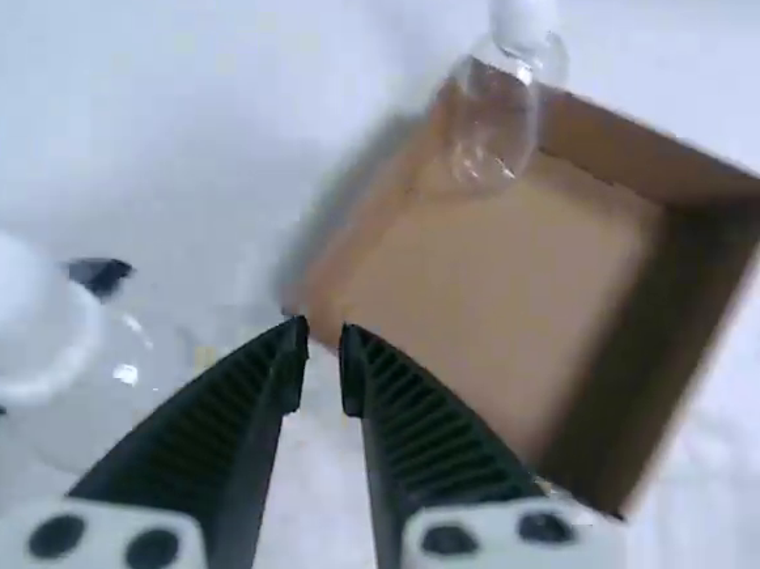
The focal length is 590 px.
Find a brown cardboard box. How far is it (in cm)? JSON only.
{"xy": [564, 298], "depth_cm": 30.7}
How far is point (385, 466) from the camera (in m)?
0.092
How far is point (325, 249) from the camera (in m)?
0.284
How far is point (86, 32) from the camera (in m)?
0.387
